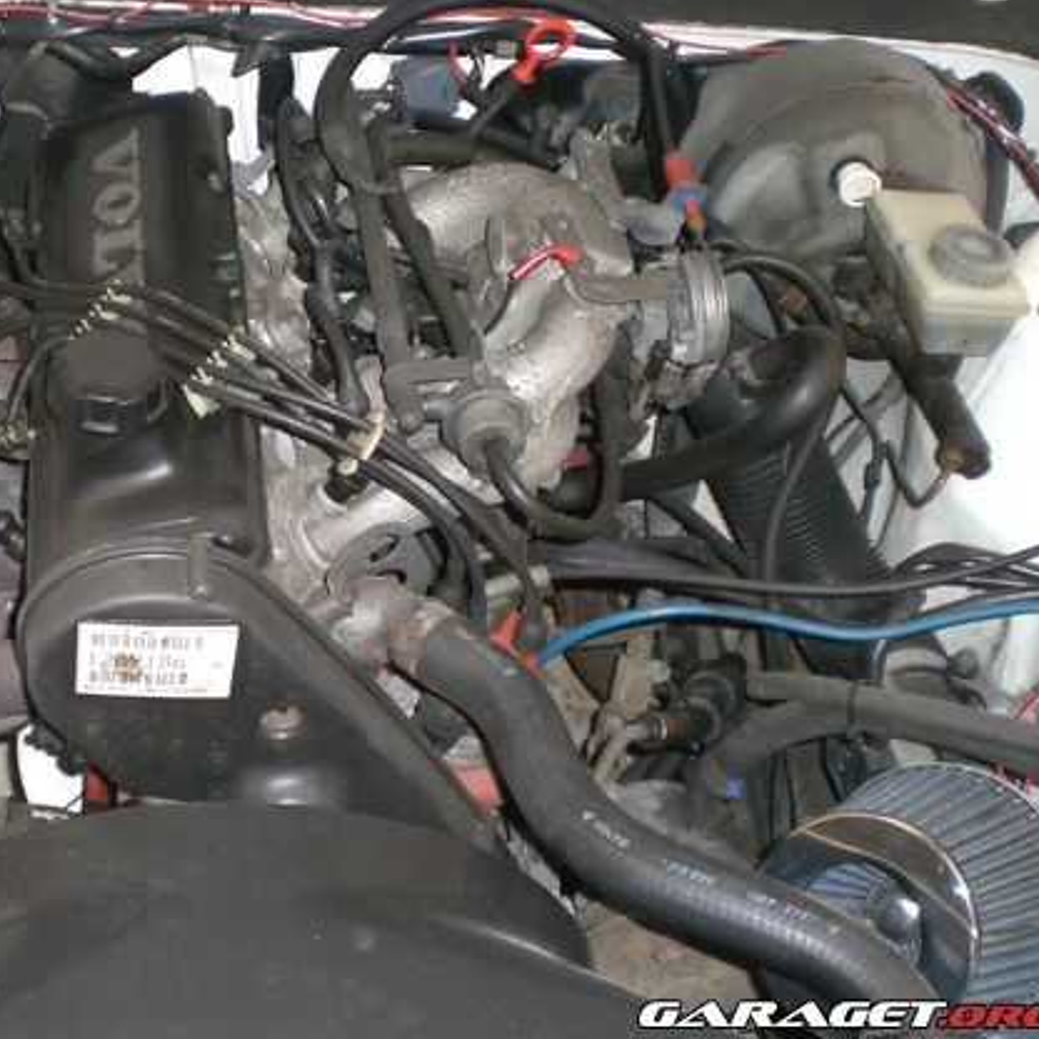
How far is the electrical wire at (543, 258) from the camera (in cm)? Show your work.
Edges: (508, 273), (582, 254)
Actual size ≈ 5.2 cm
Apparent size = √((582 - 508)² + (273 - 254)²) = 76 px
Focal length ≈ 1750 px
Depth = focal length × actual size / apparent size = 1750 × 5.2 / 76 = 119.7 cm
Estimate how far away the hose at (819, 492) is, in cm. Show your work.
Edges: (766, 339), (827, 618)
Actual size ≈ 20.8 cm
Apparent size = √((827 - 766)² + (618 - 339)²) = 286 px
Depth = focal length × actual size / apparent size = 1750 × 20.8 / 286 = 127.3 cm
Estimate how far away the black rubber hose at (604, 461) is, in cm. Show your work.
Edges: (602, 372), (601, 533)
Actual size ≈ 10.4 cm
Apparent size = √((602 - 601)² + (533 - 372)²) = 161 px
Depth = focal length × actual size / apparent size = 1750 × 10.4 / 161 = 113.0 cm
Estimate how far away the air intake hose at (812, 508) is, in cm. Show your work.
Edges: (760, 341), (829, 674)
Actual size ≈ 24.7 cm
Apparent size = √((829 - 760)² + (674 - 341)²) = 340 px
Depth = focal length × actual size / apparent size = 1750 × 24.7 / 340 = 127.1 cm
